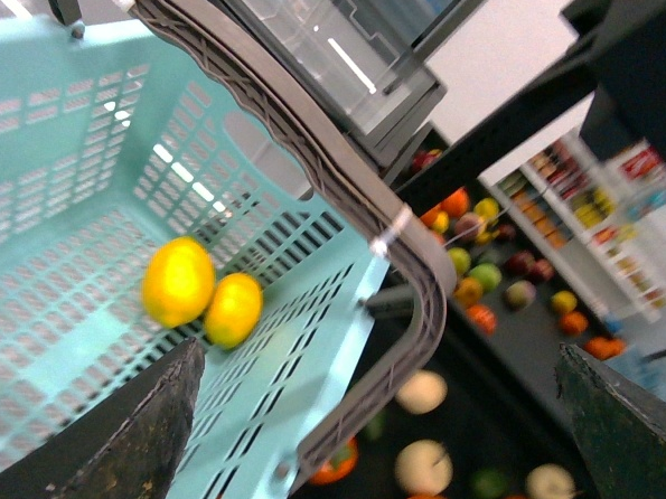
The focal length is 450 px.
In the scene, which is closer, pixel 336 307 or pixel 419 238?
pixel 419 238

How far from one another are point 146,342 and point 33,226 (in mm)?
138

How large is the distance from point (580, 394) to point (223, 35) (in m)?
0.178

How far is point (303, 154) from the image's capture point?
0.635 ft

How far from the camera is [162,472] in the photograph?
83 millimetres

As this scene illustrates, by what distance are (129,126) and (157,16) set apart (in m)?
0.235

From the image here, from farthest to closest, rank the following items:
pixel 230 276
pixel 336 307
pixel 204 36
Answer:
pixel 230 276 > pixel 336 307 > pixel 204 36

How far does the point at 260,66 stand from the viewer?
0.610ft

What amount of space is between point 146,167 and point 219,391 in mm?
234

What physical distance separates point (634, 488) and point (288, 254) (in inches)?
15.24

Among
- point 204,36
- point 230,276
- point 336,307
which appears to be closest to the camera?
point 204,36

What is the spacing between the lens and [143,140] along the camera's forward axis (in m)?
0.419

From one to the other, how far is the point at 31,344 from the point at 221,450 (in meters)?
0.198

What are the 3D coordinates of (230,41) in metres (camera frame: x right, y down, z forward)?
(-0.042, -0.084, 0.183)

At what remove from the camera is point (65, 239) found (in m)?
0.413

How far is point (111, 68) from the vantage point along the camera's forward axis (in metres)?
0.327

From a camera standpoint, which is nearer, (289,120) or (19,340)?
(289,120)

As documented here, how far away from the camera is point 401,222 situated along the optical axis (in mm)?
200

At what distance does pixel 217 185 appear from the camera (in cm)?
43.8

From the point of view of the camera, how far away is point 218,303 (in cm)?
41.9

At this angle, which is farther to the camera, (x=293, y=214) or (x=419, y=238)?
(x=293, y=214)

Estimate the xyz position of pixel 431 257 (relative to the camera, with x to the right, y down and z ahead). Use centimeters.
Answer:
(4.5, 0.4, 20.4)

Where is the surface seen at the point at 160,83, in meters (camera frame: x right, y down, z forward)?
(-0.145, -0.140, 0.380)
